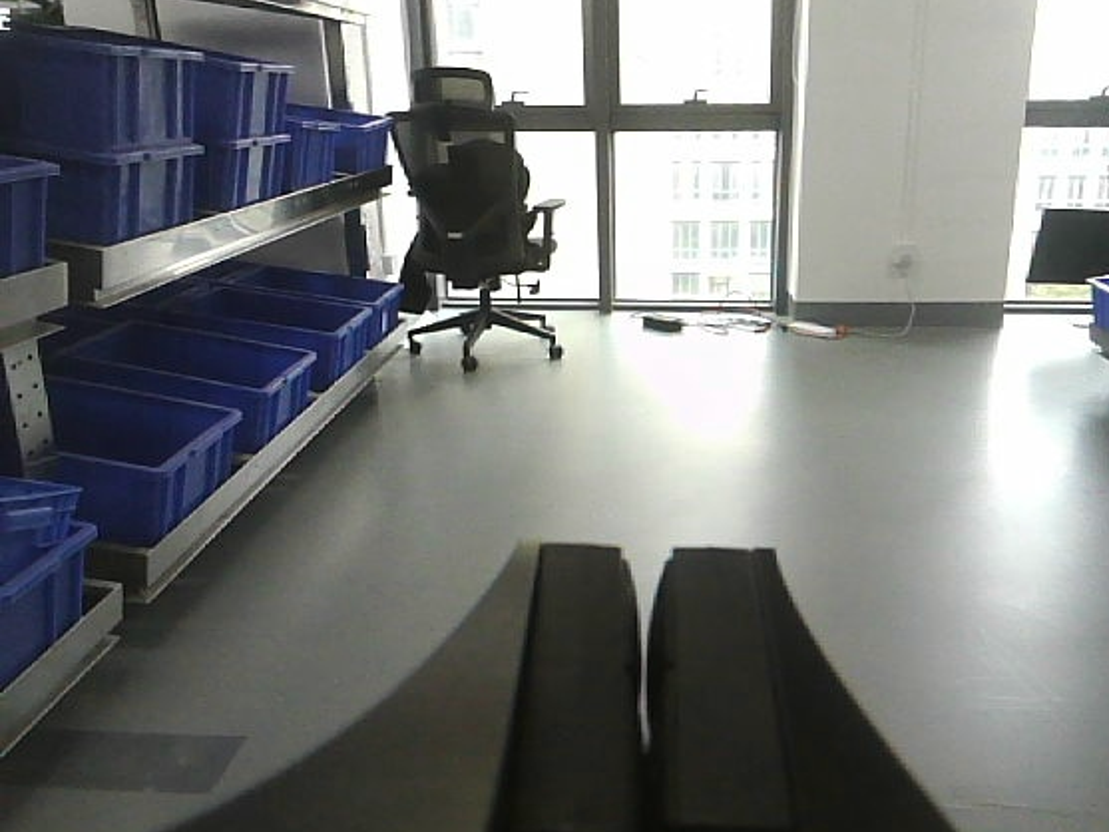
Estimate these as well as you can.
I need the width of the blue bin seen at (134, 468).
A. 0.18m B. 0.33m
B
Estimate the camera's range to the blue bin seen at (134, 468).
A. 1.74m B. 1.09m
A
